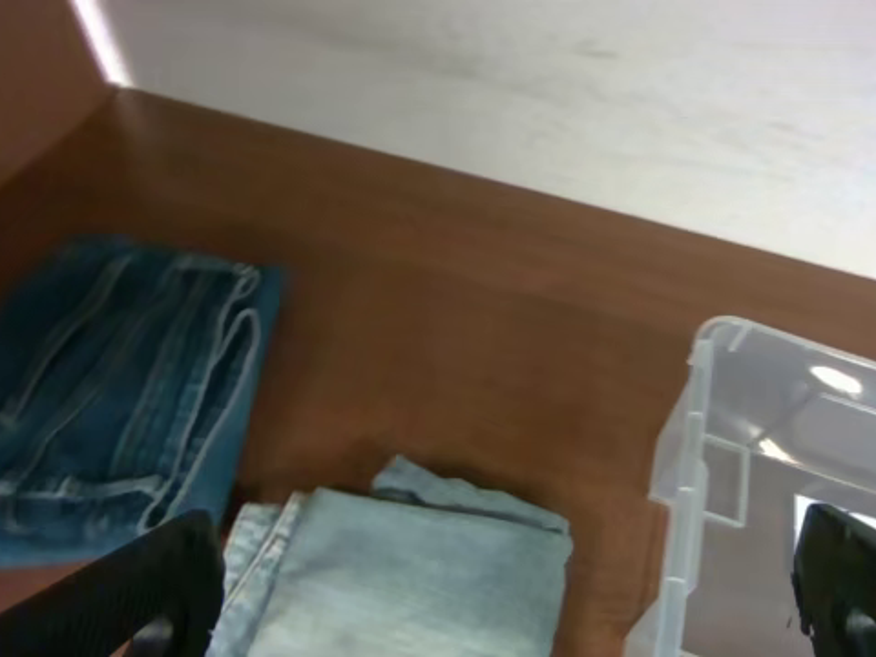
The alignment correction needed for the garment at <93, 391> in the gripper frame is 0.288 meters to the left and 0.143 meters down.
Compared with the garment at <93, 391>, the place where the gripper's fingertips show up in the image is lower.
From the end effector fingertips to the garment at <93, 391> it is 0.421 meters.
